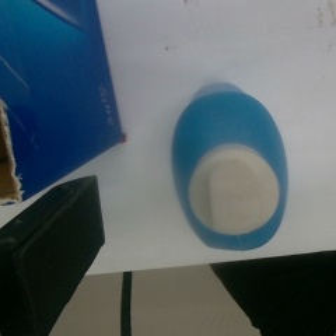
Operator: Estimate how far from the lens the point at (119,227) is.
Robot: 35 cm from the camera.
Operator: Checking: how far is the point at (198,49) from my camera right now?
Robot: About 29 cm.
Operator: Let me know the depth of the point at (219,20).
Robot: Depth: 28 cm.
Operator: Quick one: depth of the point at (48,97)?
Robot: It's roughly 17 cm from the lens.
Operator: Guess how far the point at (136,231) is from the lens.
Robot: Maybe 35 cm.
